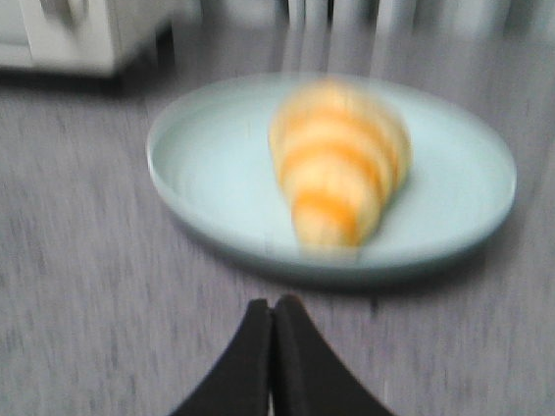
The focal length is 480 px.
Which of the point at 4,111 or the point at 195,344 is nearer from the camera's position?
the point at 195,344

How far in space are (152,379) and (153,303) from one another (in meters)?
0.038

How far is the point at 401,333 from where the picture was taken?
0.657 ft

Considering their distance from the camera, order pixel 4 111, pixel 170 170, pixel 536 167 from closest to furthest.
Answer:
pixel 170 170 < pixel 536 167 < pixel 4 111

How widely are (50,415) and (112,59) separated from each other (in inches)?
10.46

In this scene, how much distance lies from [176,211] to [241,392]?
0.157m

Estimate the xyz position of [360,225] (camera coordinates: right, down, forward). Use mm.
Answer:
(40, 8, 231)

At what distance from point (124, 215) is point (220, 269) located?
6.8cm

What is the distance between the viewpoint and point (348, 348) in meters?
0.192

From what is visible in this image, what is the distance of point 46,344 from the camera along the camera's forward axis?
0.607 feet

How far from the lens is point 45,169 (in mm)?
294

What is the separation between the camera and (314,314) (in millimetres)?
207

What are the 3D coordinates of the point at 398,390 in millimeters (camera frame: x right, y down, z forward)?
(44, 66, 177)

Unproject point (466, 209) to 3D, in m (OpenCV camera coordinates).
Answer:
(0.105, 0.001, 0.270)

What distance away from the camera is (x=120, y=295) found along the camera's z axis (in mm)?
208

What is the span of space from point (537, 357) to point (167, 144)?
21.5 cm

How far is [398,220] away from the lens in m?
0.264

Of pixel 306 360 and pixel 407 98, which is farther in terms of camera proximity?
pixel 407 98

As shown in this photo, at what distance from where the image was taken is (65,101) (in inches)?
14.83

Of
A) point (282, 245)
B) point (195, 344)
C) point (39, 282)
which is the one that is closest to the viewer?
point (195, 344)

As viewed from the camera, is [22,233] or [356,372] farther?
[22,233]

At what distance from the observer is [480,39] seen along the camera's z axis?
60.6cm

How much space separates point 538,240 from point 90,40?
12.42 inches
